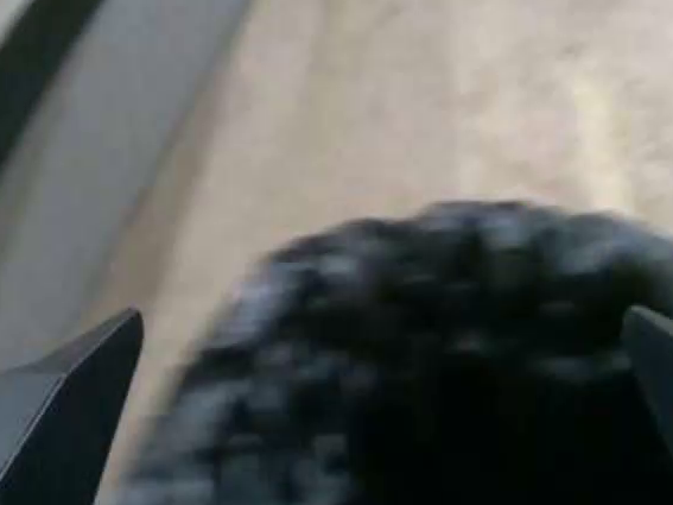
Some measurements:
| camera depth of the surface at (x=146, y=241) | 67.1 cm |
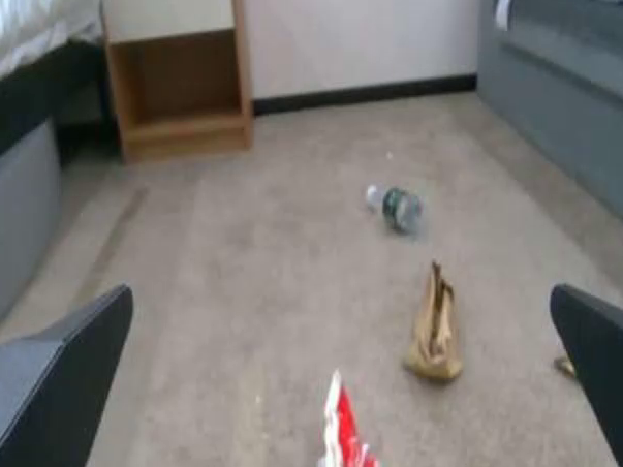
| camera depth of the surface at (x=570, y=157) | 120.0 cm |
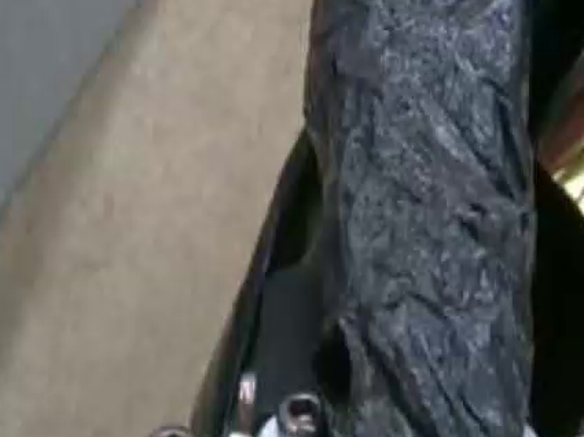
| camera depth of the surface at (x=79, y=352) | 47.3 cm |
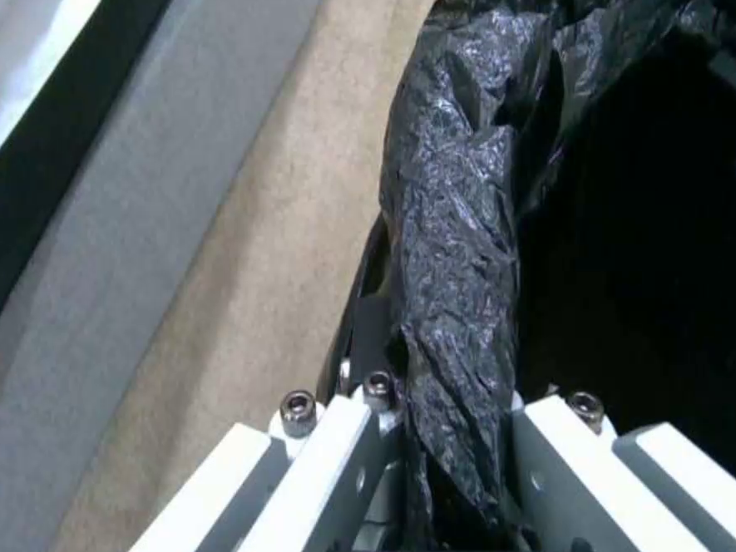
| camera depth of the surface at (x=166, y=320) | 48.3 cm |
